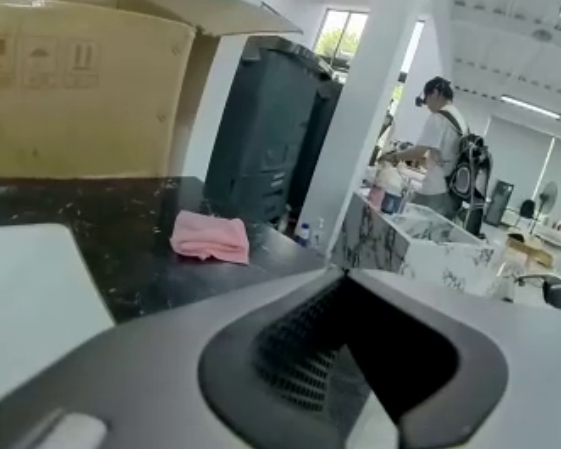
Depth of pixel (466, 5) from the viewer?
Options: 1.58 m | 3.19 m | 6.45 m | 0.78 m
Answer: 1.58 m
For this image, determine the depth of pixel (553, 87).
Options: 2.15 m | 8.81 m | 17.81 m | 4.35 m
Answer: 2.15 m
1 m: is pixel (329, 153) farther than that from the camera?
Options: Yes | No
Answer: Yes
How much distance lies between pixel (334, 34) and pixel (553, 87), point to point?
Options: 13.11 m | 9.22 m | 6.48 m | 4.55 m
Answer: 4.55 m
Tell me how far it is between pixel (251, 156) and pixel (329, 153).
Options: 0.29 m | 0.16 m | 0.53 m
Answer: 0.53 m
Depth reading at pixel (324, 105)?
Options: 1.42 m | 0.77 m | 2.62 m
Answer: 1.42 m
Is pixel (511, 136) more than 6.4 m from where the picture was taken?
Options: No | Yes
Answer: No
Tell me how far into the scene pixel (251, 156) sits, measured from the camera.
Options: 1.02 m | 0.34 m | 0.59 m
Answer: 1.02 m
